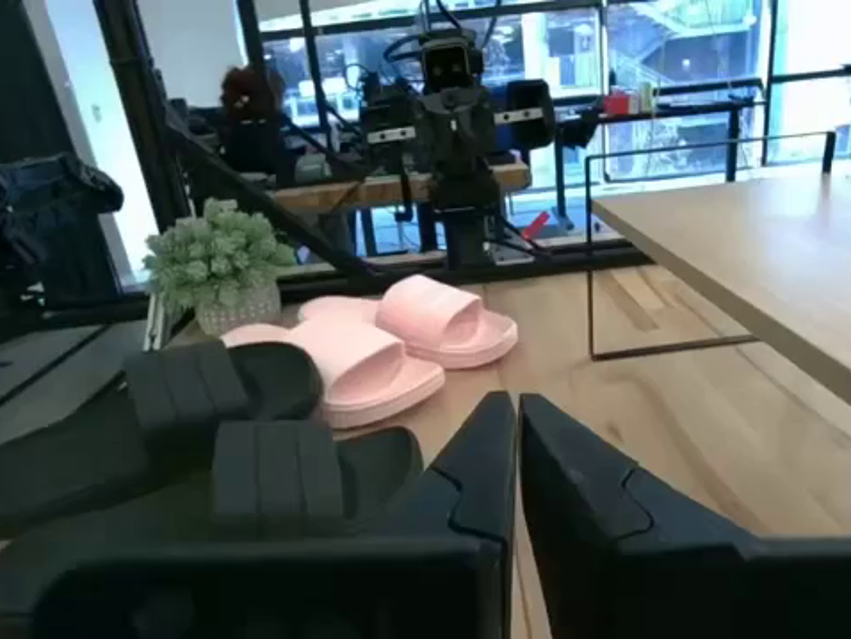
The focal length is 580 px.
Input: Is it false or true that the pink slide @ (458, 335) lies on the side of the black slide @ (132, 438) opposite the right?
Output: false
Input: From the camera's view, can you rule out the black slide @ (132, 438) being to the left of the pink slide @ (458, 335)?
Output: no
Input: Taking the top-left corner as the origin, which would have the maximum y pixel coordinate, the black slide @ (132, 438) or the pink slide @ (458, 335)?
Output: the black slide
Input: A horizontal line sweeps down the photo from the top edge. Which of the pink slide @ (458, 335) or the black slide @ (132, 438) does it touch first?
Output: the pink slide
